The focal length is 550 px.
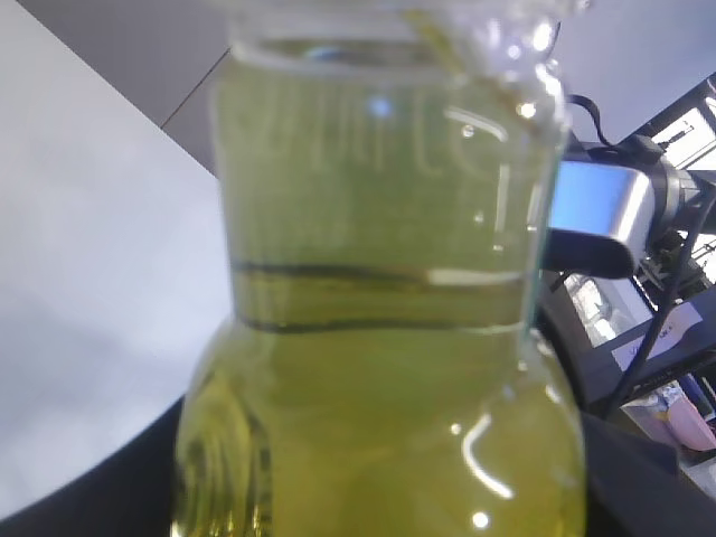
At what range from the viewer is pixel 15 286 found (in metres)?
0.41

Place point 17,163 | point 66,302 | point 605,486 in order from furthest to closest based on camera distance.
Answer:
point 17,163, point 66,302, point 605,486

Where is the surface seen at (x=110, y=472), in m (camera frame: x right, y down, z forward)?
(-0.034, 0.031, 0.076)

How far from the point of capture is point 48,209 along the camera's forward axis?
0.48m

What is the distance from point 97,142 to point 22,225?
16.3 cm

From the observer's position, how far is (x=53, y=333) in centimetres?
40.9

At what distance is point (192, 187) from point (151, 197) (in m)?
0.08

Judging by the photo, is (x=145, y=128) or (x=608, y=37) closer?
(x=145, y=128)

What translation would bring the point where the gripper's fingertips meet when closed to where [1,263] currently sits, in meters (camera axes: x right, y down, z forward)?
(-0.268, -0.021, 0.294)

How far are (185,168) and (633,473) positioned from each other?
2.173 ft

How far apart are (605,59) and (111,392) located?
0.82 meters

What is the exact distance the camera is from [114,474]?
7.5cm

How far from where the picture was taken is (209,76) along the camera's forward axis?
2.564 feet

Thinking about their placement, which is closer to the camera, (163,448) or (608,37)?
(163,448)

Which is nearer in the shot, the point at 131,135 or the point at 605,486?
the point at 605,486

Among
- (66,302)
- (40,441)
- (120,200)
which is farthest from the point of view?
(120,200)

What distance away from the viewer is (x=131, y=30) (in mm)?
755

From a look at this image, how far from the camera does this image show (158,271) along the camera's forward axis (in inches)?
20.86

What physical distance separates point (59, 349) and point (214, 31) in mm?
498

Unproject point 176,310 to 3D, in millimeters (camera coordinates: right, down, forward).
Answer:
(-171, 57, 516)

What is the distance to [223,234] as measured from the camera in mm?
646

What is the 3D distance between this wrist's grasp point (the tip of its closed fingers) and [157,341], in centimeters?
40.0

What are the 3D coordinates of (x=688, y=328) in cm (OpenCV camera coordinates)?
(27.4, 6.5, 46.1)

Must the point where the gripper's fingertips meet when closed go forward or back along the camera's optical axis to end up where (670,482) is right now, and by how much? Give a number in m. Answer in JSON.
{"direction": "back", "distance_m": 0.047}

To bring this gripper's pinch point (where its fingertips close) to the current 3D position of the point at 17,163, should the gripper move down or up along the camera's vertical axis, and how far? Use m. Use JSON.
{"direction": "up", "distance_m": 0.106}

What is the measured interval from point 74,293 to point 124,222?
11.3 cm

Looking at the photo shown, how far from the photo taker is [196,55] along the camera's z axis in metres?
0.77
